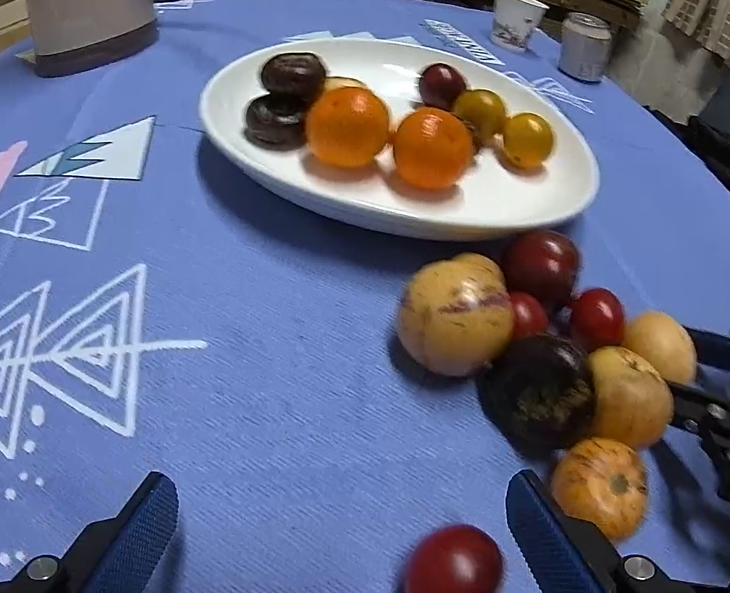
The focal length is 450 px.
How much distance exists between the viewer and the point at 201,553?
0.394 ft

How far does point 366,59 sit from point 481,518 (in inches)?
14.02

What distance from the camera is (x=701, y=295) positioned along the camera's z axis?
253mm

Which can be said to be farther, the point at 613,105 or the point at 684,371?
the point at 613,105

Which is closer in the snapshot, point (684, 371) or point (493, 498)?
point (493, 498)

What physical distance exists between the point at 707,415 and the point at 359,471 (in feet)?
0.48

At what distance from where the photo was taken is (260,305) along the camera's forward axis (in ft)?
0.63

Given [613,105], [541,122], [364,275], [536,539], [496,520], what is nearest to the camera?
[536,539]

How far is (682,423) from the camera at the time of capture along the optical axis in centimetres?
15.2

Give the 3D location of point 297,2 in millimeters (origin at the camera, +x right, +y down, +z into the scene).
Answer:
(-93, -448, 561)

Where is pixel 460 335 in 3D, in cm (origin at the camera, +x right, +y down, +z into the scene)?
(3.4, 1.3, 15.4)

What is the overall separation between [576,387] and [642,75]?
192.6 centimetres

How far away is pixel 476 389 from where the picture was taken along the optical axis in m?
0.18

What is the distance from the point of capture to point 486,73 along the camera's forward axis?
1.127 feet

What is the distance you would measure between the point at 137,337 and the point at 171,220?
76mm

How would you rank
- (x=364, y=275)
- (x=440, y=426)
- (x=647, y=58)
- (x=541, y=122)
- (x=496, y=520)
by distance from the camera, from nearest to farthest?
(x=496, y=520), (x=440, y=426), (x=364, y=275), (x=541, y=122), (x=647, y=58)

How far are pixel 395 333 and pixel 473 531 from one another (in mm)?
93

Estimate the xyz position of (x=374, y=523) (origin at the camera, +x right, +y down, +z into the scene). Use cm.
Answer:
(0.4, 7.6, 13.6)

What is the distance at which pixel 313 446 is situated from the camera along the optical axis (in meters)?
0.15

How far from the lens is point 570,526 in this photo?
0.08 m

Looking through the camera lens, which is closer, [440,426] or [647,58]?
[440,426]

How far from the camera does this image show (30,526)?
111mm

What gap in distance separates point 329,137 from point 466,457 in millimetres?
170
